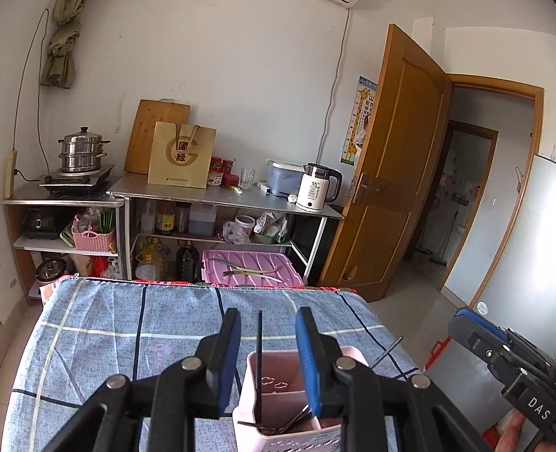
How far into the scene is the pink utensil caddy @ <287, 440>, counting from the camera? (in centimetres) 19 centimeters
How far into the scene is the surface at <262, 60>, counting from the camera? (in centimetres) 131 centimeters
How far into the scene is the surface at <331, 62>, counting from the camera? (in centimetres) 144 centimeters
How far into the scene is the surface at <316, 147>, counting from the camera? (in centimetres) 166 centimeters
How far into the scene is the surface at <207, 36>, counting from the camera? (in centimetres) 115 centimeters
